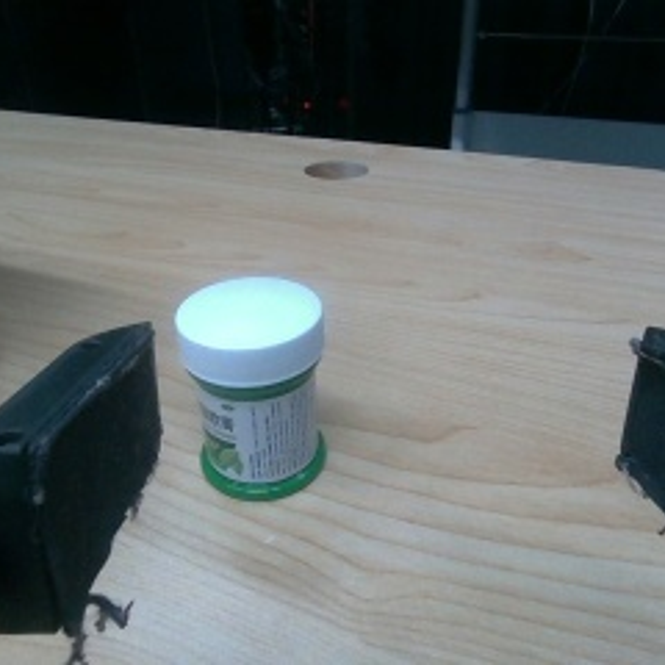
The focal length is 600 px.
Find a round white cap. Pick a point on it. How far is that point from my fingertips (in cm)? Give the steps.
Where the fingertips would meet: at (379, 367), depth ≈ 11.2 cm
Round white cap: at (247, 322), depth ≈ 16.1 cm
Ahead = object depth − fingertip depth = 16.1 − 11.2 = 4.9 cm
Right of the fingertips ≈ -3.1 cm
Down from the fingertips ≈ -0.9 cm
Straight-line distance = √(ahead² + right² + down²) = √(4.9² + (-3.1)² + (-0.9)²) = 5.9 cm
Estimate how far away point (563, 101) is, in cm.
165.3
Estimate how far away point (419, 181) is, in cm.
43.9
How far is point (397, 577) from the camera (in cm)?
15.5
